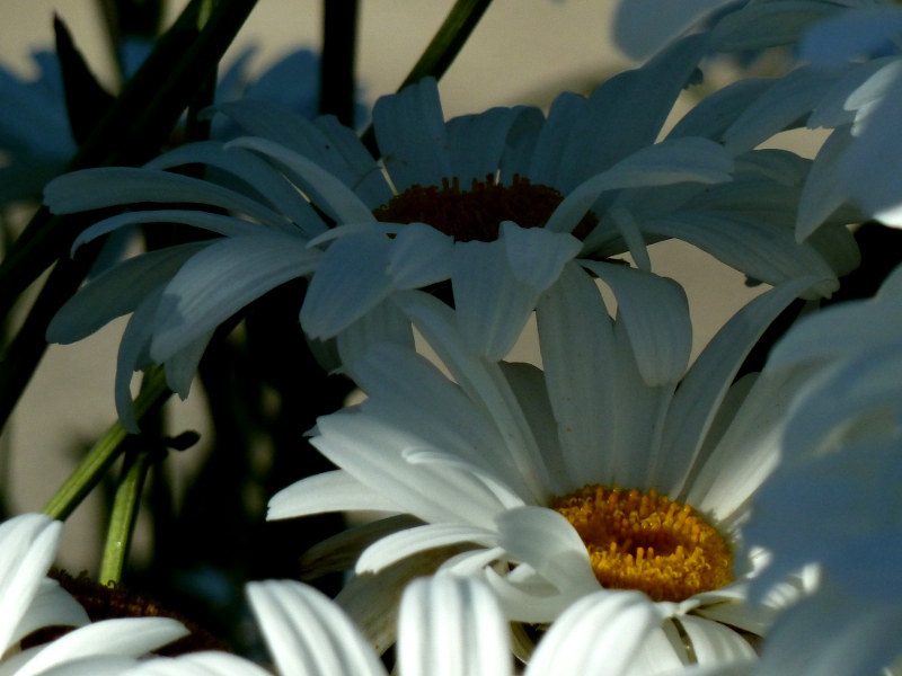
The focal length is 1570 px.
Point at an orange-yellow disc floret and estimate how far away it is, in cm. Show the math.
Location: (648, 542)
Edge pixels: (554, 504), (732, 578)
Size in the image = sqrt((732 - 554)^2 + (578 - 504)^2) = 193 px
Actual size: about 2.0 cm
Distance = focal length * actual size / size in the image = 1570 * 2.0 / 193 = 16.3 cm
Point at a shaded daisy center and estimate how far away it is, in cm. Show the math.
Location: (477, 207)
Edge pixels: (378, 207), (597, 219)
Size in the image = sqrt((597 - 378)^2 + (219 - 207)^2) = 219 px
Actual size: about 2.8 cm
Distance = focal length * actual size / size in the image = 1570 * 2.8 / 219 = 20.1 cm
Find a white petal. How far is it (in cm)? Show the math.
Location: (146, 189)
Edge pixels: (49, 185), (285, 219)
Size in the image = sqrt((285 - 49)^2 + (219 - 185)^2) = 238 px
Actual size: about 2.6 cm
Distance = focal length * actual size / size in the image = 1570 * 2.6 / 238 = 17.2 cm
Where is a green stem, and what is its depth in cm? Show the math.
Location: (106, 450)
Edge pixels: (52, 517), (165, 375)
Size in the image = sqrt((165 - 52)^2 + (517 - 375)^2) = 181 px
Actual size: about 2.1 cm
Distance = focal length * actual size / size in the image = 1570 * 2.1 / 181 = 18.2 cm
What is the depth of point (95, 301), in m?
0.17
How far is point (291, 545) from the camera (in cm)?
21.1
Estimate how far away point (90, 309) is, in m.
0.17
